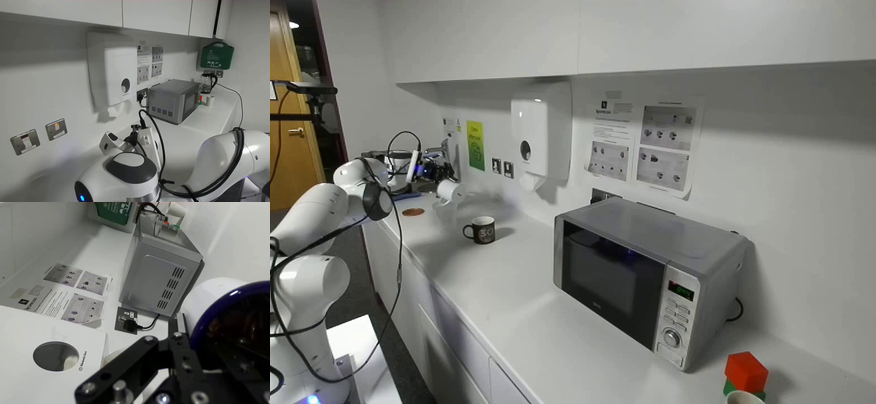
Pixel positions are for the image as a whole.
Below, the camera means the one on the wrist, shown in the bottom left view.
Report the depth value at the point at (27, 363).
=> 358 mm
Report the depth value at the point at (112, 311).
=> 773 mm
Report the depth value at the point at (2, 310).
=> 441 mm
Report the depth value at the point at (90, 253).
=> 1158 mm
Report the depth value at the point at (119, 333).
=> 687 mm
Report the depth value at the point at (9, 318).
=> 429 mm
